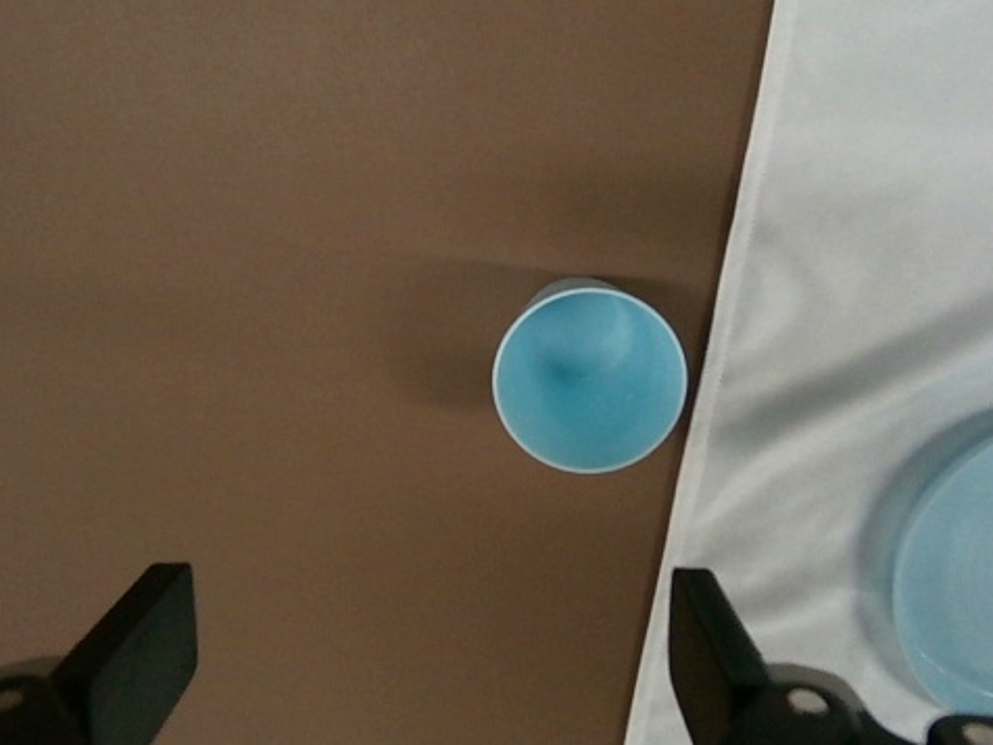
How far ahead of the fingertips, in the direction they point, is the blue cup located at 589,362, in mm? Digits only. 244
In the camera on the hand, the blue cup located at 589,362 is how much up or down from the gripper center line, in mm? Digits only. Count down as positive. -13
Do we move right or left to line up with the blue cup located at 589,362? right
